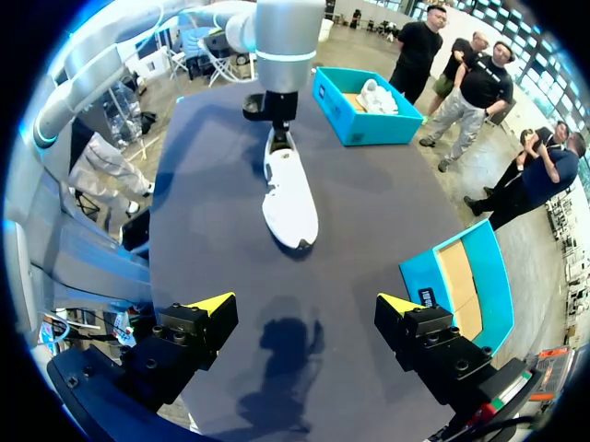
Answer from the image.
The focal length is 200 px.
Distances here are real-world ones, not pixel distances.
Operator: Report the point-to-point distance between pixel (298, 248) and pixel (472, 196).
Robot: 2435 mm
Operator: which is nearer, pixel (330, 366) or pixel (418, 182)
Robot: Pixel (330, 366)
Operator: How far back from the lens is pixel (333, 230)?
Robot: 479 mm
